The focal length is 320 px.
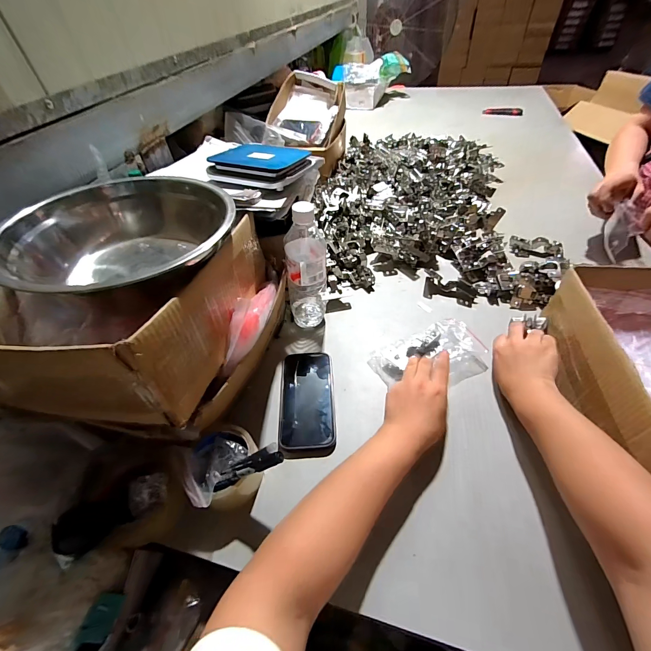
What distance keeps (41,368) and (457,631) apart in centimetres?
51.4

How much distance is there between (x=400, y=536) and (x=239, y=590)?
19.3cm

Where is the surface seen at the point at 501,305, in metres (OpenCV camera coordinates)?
(0.336, -0.038, 0.613)

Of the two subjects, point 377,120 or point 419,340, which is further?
point 377,120

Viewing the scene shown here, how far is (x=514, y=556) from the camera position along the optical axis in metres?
0.36

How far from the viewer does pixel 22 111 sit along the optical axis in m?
0.40

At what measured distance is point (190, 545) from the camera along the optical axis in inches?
15.34

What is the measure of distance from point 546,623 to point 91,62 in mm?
908

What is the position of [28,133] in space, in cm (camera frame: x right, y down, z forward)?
(-38.1, -24.7, 41.2)

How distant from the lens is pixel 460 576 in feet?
1.15

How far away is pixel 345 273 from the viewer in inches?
26.81

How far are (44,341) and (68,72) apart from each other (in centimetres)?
38.0

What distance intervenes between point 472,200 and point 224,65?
0.68 m

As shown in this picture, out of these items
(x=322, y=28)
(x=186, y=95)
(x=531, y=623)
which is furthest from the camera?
(x=322, y=28)

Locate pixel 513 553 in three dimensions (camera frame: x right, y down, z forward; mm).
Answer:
(211, 255, 359)

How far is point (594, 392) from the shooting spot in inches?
16.11

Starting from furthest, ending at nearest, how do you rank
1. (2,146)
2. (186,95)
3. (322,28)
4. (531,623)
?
(322,28) > (186,95) > (2,146) > (531,623)

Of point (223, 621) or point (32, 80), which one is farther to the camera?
point (32, 80)

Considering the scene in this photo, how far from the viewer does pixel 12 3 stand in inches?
14.96

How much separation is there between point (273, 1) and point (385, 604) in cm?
137.2

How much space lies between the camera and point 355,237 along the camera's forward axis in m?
0.73

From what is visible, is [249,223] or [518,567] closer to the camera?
[518,567]

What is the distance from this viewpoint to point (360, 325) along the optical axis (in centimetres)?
60.6
